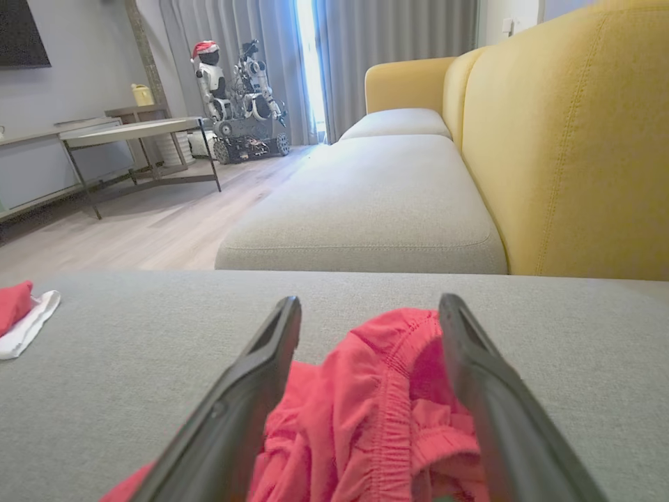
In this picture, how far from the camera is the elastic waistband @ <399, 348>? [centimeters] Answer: The camera is 19.2 cm from the elastic waistband @ <399, 348>.
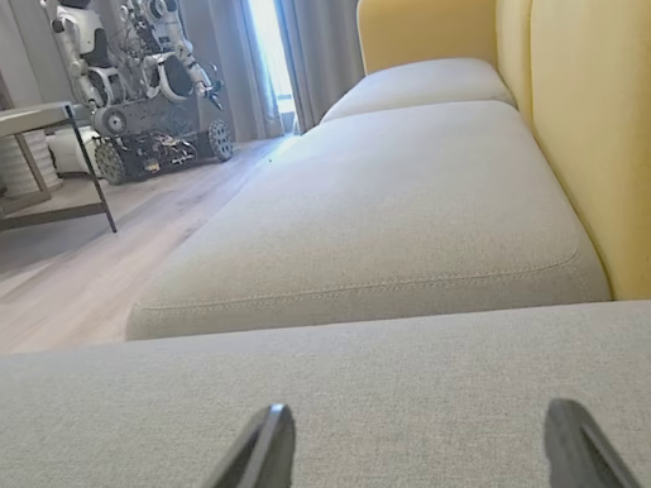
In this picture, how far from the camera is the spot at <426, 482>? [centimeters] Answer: The camera is 28.3 cm from the spot at <426, 482>.
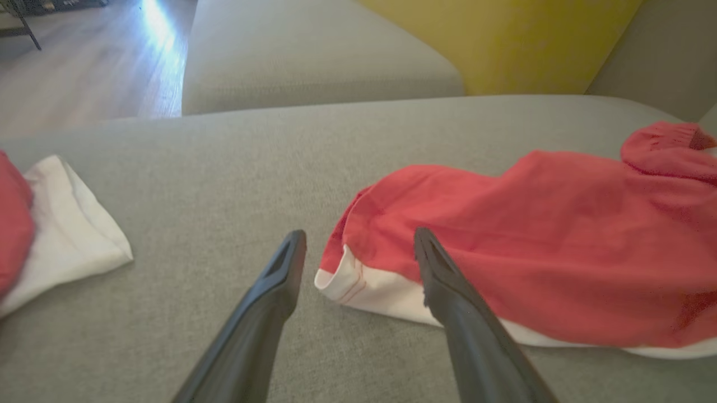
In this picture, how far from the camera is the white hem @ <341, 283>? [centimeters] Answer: The camera is 12.8 cm from the white hem @ <341, 283>.
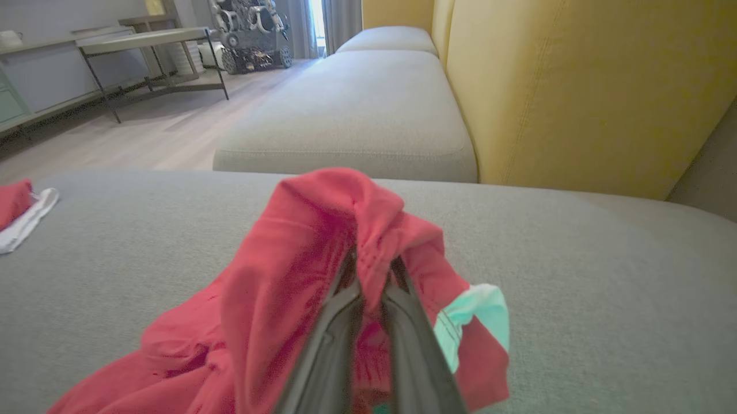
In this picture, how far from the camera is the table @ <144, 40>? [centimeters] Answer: The camera is 164.9 cm from the table @ <144, 40>.
